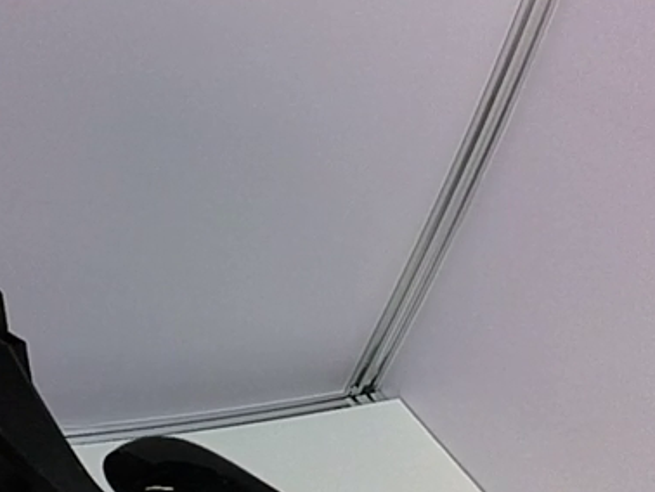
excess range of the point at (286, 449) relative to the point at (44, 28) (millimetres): 271
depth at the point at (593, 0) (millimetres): 612
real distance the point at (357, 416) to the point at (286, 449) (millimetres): 138
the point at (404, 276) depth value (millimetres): 810
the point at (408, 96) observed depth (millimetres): 646
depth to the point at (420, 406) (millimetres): 812
